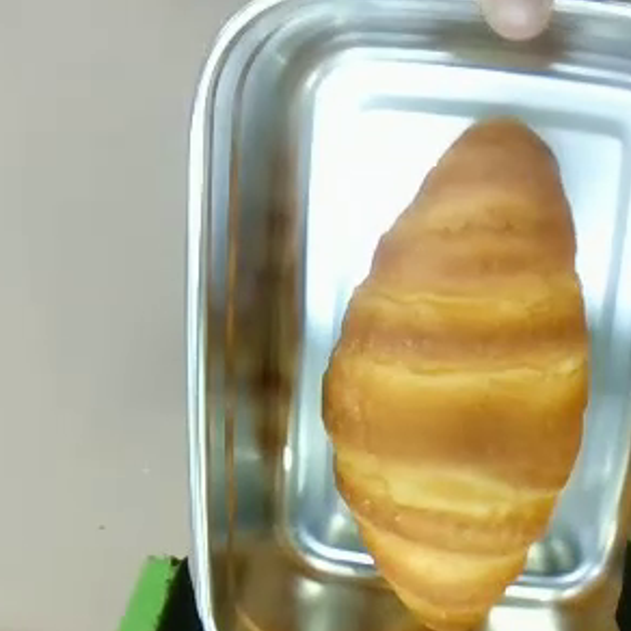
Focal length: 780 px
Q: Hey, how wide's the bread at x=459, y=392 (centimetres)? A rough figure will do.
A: Approximately 6 centimetres.
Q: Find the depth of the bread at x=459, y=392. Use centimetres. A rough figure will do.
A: Approximately 18 centimetres.
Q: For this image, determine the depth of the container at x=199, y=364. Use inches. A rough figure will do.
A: Approximately 7 inches.
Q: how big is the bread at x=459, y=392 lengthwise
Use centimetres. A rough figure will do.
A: Approximately 13 centimetres.
